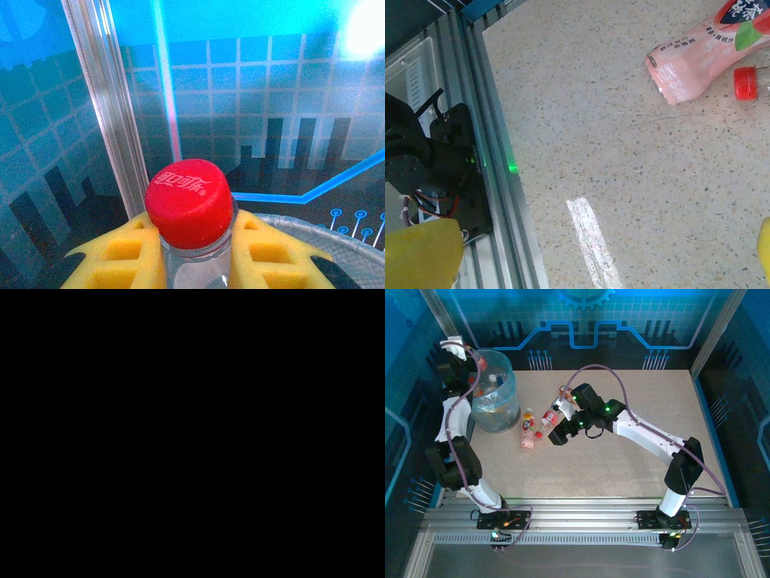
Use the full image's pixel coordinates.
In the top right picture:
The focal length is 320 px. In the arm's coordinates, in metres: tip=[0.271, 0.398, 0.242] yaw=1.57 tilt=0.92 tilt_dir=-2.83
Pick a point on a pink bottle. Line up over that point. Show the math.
Pink bottle: pixel (732, 24)
Spot straight below the gripper: (701, 245)
Gap right in the picture ≈ 0.057 m
Gap up in the picture ≈ 0.181 m
Picture right, in the arm's axes = (cos(yaw), sin(yaw)) = (cos(1.57), sin(1.57)) = (0.001, 1.000)
Picture up, in the arm's axes = (-sin(yaw), cos(yaw)) = (-1.000, 0.001)
Move = gap right × picture right + gap up × picture up = 0.057 × (0.001, 1.000) + 0.181 × (-1.000, 0.001) = (-0.181, 0.057) m
Target = tip + move = (0.271, 0.398) + (-0.181, 0.057) = (0.090, 0.455) m
Distance to move = √((-0.181)² + 0.057²) = 0.190 m
Lined up before the move (within 0.02 m)? 0.190 ≥ 0.02, so no
